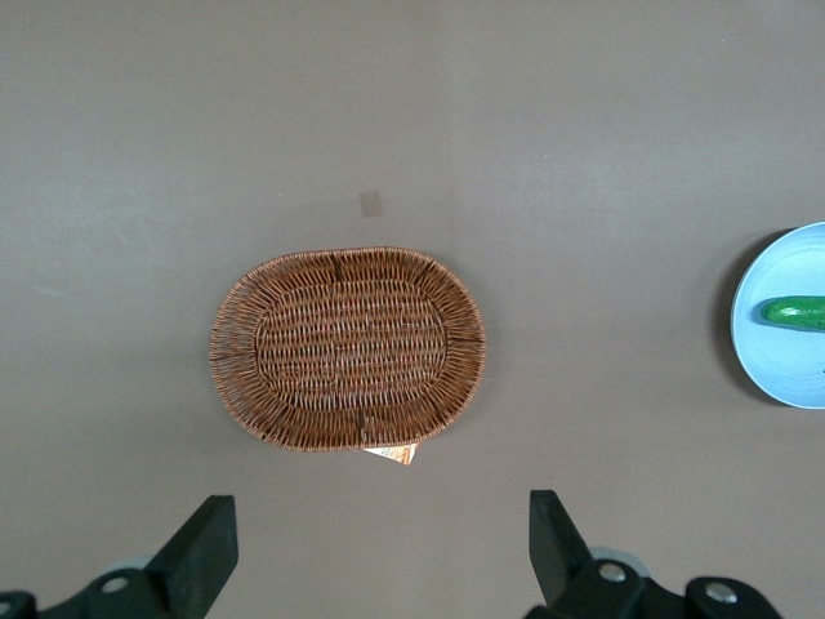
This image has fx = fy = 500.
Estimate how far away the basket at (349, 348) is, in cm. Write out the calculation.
Real span ~ 30.2 cm
Edge pixels: (210, 359), (484, 339)
Span in the image = sqrt((484 - 210)**2 + (359 - 339)**2) = 275 px
Depth = focal length * real span / span in the image = 500 * 30.2 / 275 = 54.9 cm
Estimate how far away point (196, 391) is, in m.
0.586
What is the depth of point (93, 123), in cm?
54.5
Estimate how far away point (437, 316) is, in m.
0.574
